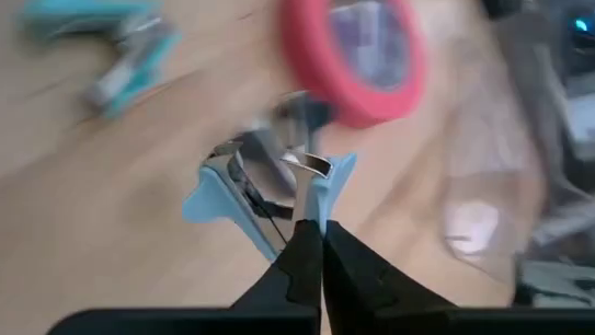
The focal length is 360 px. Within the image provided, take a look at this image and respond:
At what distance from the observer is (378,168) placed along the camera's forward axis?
0.838ft

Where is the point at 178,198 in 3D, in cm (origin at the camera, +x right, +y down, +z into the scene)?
(-5.5, 1.4, 16.0)

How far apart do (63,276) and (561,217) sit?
0.502 metres

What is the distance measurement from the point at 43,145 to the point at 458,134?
323 mm

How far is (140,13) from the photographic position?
14.8cm

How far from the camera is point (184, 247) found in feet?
0.522

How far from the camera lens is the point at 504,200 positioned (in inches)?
15.04

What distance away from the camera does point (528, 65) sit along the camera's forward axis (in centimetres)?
43.4

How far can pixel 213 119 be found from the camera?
0.177m

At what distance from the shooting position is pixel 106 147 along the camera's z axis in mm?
145

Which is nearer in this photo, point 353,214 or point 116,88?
point 116,88

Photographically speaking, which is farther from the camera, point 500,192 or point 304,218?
point 500,192

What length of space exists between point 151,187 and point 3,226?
0.053 meters

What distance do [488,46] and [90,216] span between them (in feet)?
1.429

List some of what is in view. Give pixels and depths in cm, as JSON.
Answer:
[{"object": "pale blue plastic staple remover", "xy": [264, 201], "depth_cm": 13.7}]

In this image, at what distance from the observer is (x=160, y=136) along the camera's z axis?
16.0cm

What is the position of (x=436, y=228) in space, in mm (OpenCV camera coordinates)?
(114, 50, 293)

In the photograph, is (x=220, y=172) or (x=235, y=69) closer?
(x=220, y=172)
